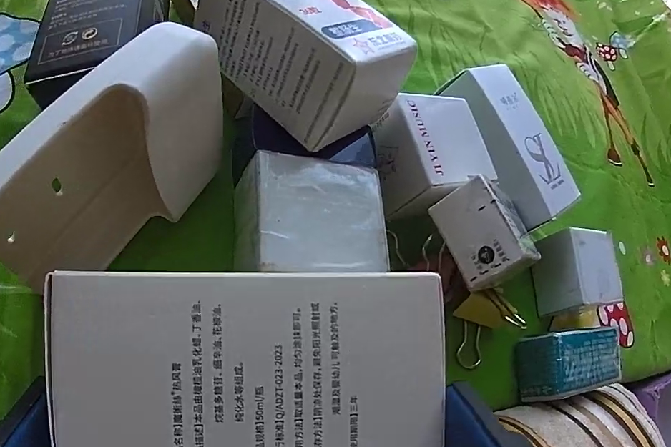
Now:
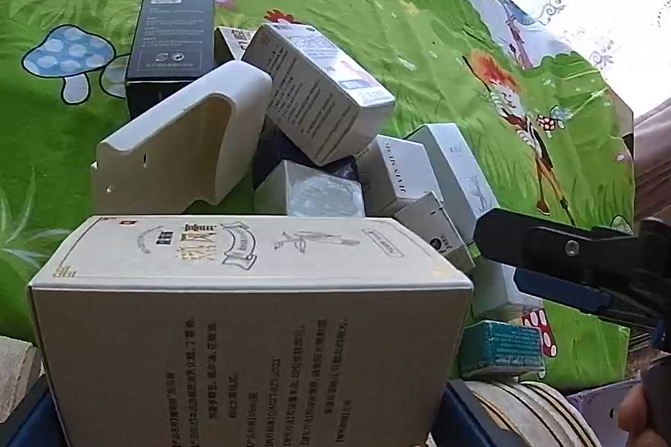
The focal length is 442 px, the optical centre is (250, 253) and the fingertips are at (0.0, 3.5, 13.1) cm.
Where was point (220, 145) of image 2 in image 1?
[147, 148]
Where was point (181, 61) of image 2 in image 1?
[93, 39]
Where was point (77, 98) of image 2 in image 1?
out of view
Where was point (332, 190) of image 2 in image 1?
[332, 186]
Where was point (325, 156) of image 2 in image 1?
[321, 137]
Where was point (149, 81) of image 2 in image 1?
[52, 77]
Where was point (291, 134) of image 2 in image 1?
[271, 110]
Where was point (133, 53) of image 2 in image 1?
[40, 39]
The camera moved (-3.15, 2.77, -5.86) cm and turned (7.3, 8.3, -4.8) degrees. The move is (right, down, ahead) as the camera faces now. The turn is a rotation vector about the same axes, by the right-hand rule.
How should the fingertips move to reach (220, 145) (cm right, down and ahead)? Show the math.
Match in image 1: (147, 148)
Lens distortion: small
With the camera's turn undone = (147, 148) rotated by (-7.3, -8.3, 4.8) degrees = (87, 192)
Shift in x = 87 - 220 = -133 px
Pixels from centre = 87 - 250 = -163 px
Depth = (focal length * move right - pixels from centre * move ahead) / shift = (442 * (-3.15) - (-163) * (-5.86)) / (-133) = (-1392.3 - 955.18) / (-133) = -2347.48 / (-133) = 17.7 cm
Right of the camera = (x - centre x) * depth / focal length = (220 - 250) * 17.7 / 442 = -1.2 cm
Down from the camera = (y - centre y) * depth / focal length = (145 - 253) * 17.7 / 442 = -4.3 cm
Offset = (right, down, depth) - fingertips = (-1.2, -4.3, 17.7) - (0.0, 3.5, 13.1) = (-1.2, -7.8, 4.6) cm
Between the fingers? no
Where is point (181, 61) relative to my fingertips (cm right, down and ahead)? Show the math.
Match in image 1: (93, 39)
Lens distortion: large, but it has little effect on this depth
With the camera's turn undone = (93, 39) rotated by (-7.3, -8.3, 4.8) degrees = (44, 80)
Shift in x = 44 - 181 = -137 px
Pixels from centre = 44 - 250 = -206 px
Depth = (focal length * move right - pixels from centre * move ahead) / shift = (442 * (-3.15) - (-206) * (-5.86)) / (-137) = (-1392.3 - 1207.16) / (-137) = -2599.46 / (-137) = 19.0 cm
Right of the camera: about -3.2 cm
Down from the camera: about -8.9 cm
Offset = (right, down, depth) - fingertips = (-3.2, -8.9, 19.0) - (0.0, 3.5, 13.1) = (-3.2, -12.4, 5.9) cm
Between the fingers? no
